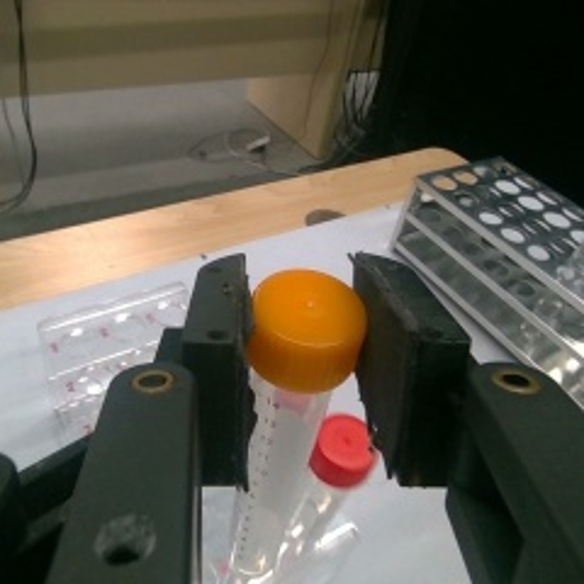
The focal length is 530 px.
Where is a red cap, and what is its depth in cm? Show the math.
Location: (344, 456)
Opposite edges: (333, 486), (356, 419)
Apparent size = √((356 − 333)² + (486 − 419)²) = 71 px
Real size ≈ 2.1 cm
Distance = focal length × real size ÷ apparent size = 530 × 2.1 ÷ 71 = 15.7 cm
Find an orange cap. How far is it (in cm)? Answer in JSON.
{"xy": [307, 310], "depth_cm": 10.3}
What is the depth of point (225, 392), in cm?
7.7
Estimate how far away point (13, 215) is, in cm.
153.5
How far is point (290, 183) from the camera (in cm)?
55.9
